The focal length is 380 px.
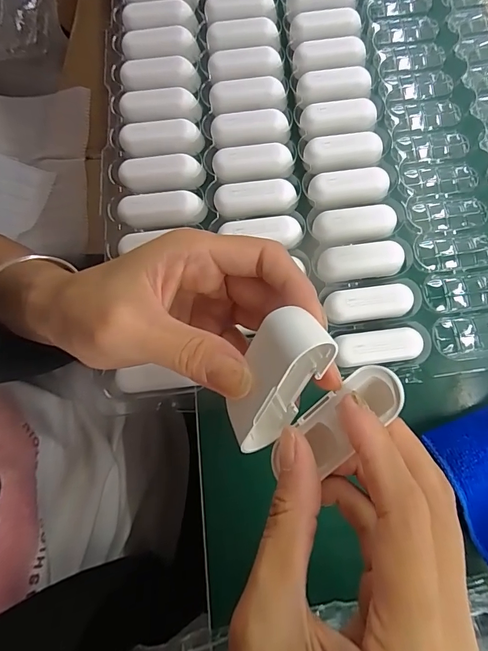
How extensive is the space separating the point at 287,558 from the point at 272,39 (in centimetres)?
35.1

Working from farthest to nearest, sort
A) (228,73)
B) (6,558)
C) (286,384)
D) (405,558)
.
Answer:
(228,73), (6,558), (286,384), (405,558)

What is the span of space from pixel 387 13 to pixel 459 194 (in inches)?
7.47

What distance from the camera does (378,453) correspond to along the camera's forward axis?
0.465 ft

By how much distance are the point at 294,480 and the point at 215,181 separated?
0.717 ft

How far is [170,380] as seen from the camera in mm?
286

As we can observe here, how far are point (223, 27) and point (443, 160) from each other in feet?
0.74

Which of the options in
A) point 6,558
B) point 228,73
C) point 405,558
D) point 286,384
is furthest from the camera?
point 228,73

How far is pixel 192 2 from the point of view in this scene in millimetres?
303

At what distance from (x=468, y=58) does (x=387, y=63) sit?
7.3 cm

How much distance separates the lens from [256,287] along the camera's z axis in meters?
0.19

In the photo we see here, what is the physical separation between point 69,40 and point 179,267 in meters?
0.92

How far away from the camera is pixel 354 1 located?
27.3cm

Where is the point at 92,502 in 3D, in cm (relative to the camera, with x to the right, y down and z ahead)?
(-10.5, 12.0, 34.2)

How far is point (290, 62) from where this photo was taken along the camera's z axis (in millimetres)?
283

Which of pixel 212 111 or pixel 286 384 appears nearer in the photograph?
pixel 286 384

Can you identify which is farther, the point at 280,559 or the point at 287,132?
the point at 287,132

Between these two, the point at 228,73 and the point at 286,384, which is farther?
the point at 228,73

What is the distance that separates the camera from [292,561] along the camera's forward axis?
0.15m

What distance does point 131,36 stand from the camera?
12.16 inches

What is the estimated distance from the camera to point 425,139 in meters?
0.28

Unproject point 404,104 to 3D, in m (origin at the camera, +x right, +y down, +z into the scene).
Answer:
(0.141, -0.195, 0.284)

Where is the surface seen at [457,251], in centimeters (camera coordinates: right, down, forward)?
(17.0, -5.9, 27.2)
